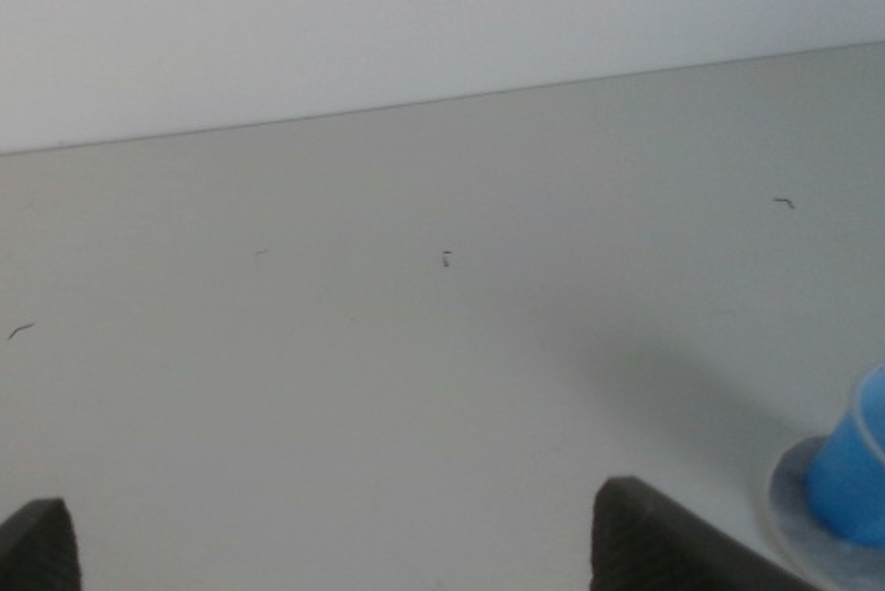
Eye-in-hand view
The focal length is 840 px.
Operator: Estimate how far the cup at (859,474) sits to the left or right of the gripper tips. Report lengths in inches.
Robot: 9.1 in right, more or less.
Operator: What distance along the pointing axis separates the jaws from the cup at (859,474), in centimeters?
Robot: Approx. 21.3 cm.
